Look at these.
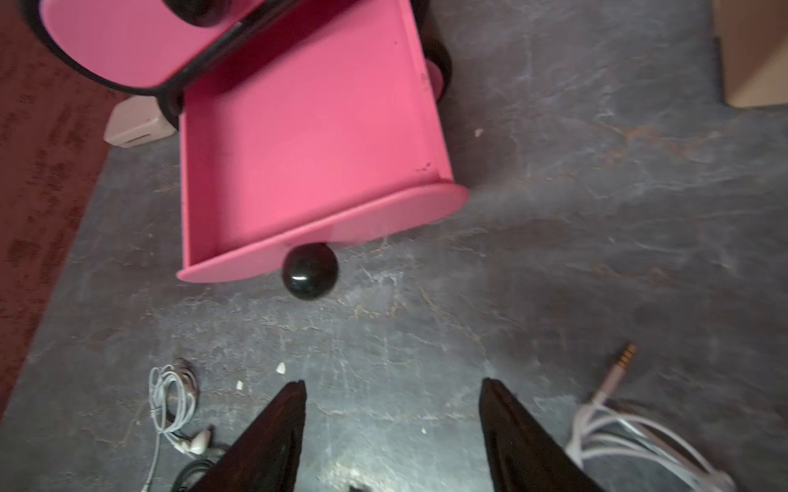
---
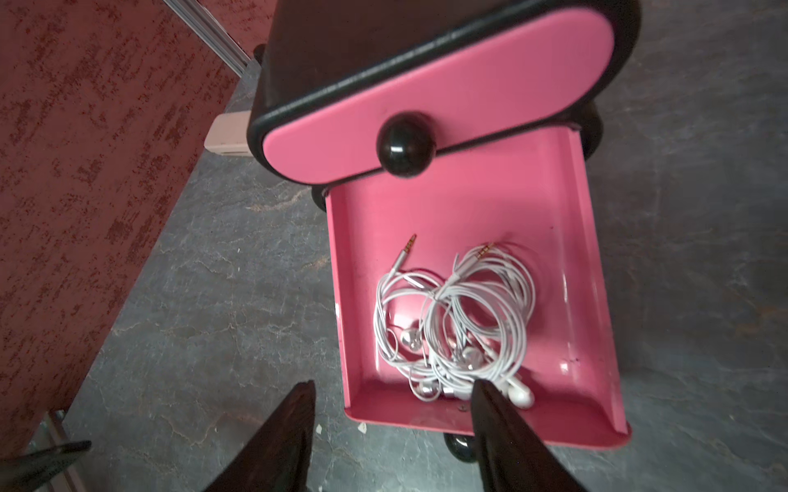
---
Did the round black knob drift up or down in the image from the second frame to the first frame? down
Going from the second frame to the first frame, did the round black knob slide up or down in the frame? down
